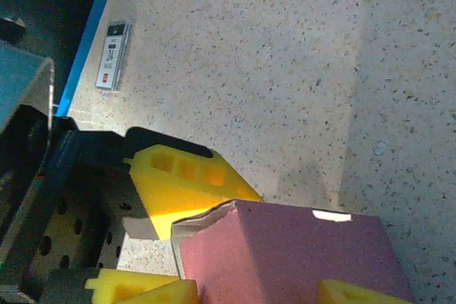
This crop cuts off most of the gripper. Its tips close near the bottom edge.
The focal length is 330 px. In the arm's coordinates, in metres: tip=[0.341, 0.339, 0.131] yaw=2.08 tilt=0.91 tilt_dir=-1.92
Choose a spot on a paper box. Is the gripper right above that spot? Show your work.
Paper box: at (293, 271)
Going straight down, the gripper lands at: (367, 270)
Gap right in the picture ≈ 0.005 m, after correcting for the viewing angle (in raw pixels, the point is left of the landing spot)
Gap up in the picture ≈ 0.006 m
Picture right, in the arm's axes = (cos(yaw), sin(yaw)) = (cos(2.08), sin(2.08)) = (-0.487, 0.873)
Picture up, in the arm's axes = (-sin(yaw), cos(yaw)) = (-0.873, -0.487)
Move = gap right · picture right + gap up · picture up = 0.005 · (-0.487, 0.873) + 0.006 · (-0.873, -0.487) = (-0.008, 0.001) m
Target = tip + move = (0.341, 0.339) + (-0.008, 0.001) = (0.333, 0.340) m
Distance to move = √((-0.008)² + 0.001²) = 0.008 m
Lined up (within 0.02 m)? 0.008 < 0.02, so yes
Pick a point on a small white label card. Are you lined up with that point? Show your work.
Small white label card: at (112, 54)
Going straight down, the gripper lands at: (367, 270)
Gap right in the picture ≈ -0.318 m
Gap up in the picture ≈ 0.239 m
Picture right, in the arm's axes = (cos(yaw), sin(yaw)) = (cos(2.08), sin(2.08)) = (-0.487, 0.873)
Picture up, in the arm's axes = (-sin(yaw), cos(yaw)) = (-0.873, -0.487)
Move = gap right · picture right + gap up · picture up = -0.318 · (-0.487, 0.873) + 0.239 · (-0.873, -0.487) = (-0.054, -0.394) m
Target = tip + move = (0.341, 0.339) + (-0.054, -0.394) = (0.287, -0.055) m
Distance to move = √((-0.054)² + (-0.394)²) = 0.398 m
Lined up (within 0.02 m)? 0.398 ≥ 0.02, so no
